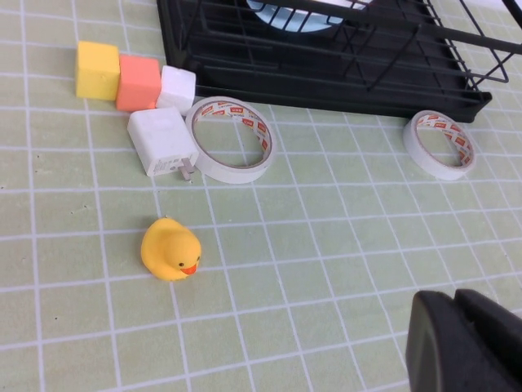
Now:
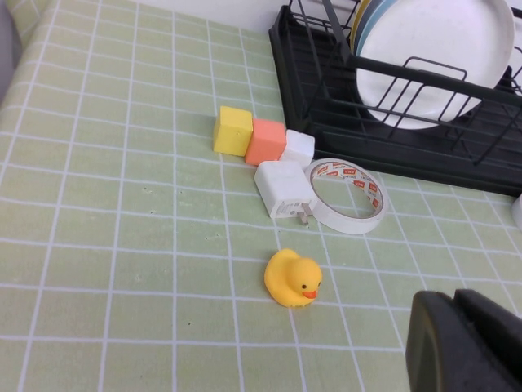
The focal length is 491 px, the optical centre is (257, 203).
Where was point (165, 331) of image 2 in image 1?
[29, 332]
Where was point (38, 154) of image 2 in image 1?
out of view
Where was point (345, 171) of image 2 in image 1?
[232, 109]
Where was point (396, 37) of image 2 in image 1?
out of view
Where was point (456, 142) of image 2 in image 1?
[350, 66]
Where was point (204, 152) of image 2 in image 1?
[64, 99]
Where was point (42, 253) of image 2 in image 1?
out of view
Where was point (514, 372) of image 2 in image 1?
on the gripper
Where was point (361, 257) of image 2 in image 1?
[248, 210]
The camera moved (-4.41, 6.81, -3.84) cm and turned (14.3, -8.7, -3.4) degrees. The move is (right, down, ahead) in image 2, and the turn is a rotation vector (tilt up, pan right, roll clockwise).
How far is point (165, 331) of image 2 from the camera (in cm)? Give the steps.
Same point in image 1: (29, 332)
Lens distortion: small
With the camera's turn undone = (29, 332) rotated by (-14.3, 8.7, 3.4) degrees = (86, 450)
Parallax in y = 450 - 331 = 119 px
Pixels from centre = 450 - 203 = 247 px
Depth = (focal length × move down - pixels from centre × move ahead) / parallax = (491 × 6.81 - 247 × (-3.84)) / 119 = (3343.71 - (-948.48)) / 119 = 4292.19 / 119 = 36.1 cm
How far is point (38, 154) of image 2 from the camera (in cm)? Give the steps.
Same point in image 1: out of view, so can't triangulate
Depth by eye ≈ 44.4 cm
